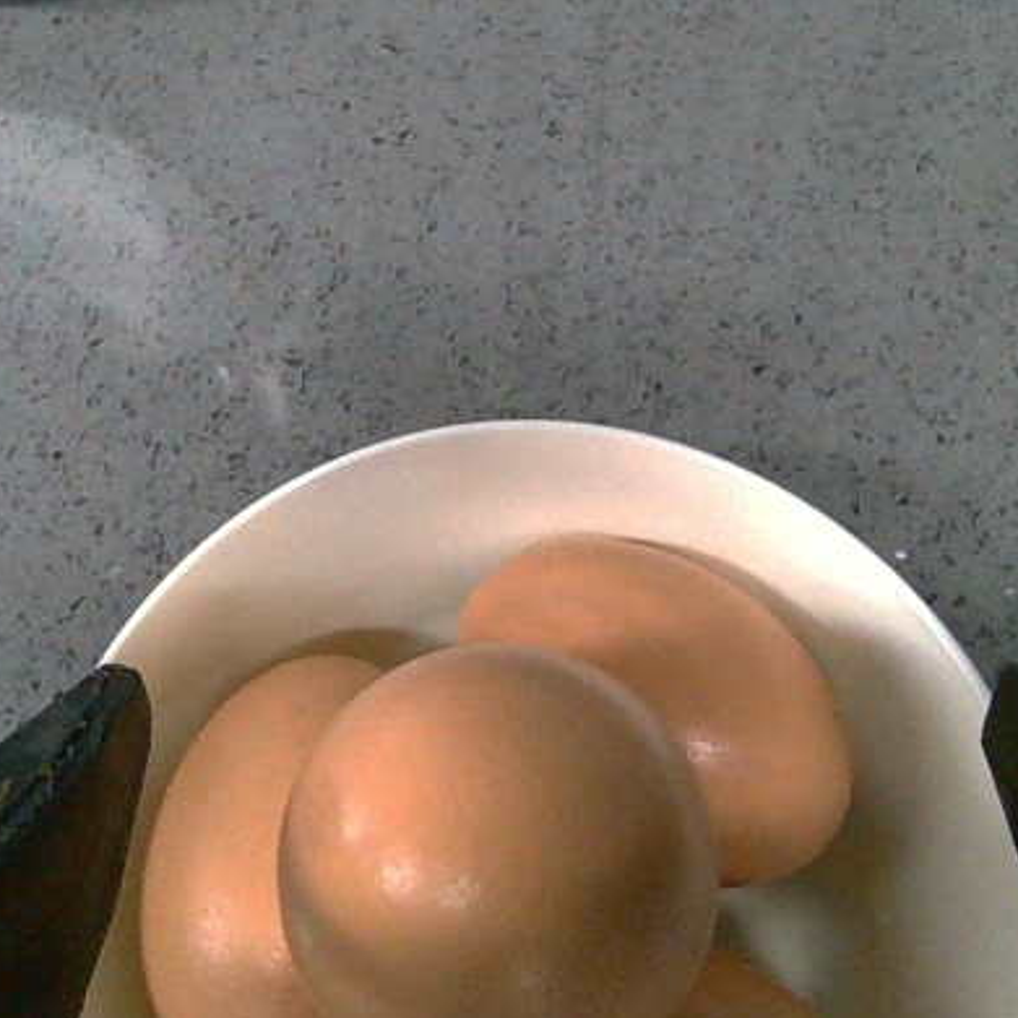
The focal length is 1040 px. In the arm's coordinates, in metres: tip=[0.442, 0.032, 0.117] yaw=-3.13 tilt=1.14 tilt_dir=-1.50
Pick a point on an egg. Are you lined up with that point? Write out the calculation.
Egg: at (501, 865)
Where the gripper would land if lowered straight down: (541, 696)
Error right in the picture: about -0.003 m
Error up in the picture: about -0.019 m
Picture right, in the arm's axes = (cos(yaw), sin(yaw)) = (cos(-3.13), sin(-3.13)) = (-1.000, -0.012)
Picture up, in the arm's axes = (-sin(yaw), cos(yaw)) = (0.012, -1.000)
Move = error right * picture right + error up * picture up = -0.003 * (-1.000, -0.012) + (-0.019) * (0.012, -1.000) = (0.003, 0.019) m
Target = tip + move = (0.442, 0.032) + (0.003, 0.019) = (0.445, 0.051) m
Distance to move = sqrt(0.003^2 + 0.019^2) = 0.019 m
Lined up (within 0.02 m)? 0.019 < 0.02, so yes
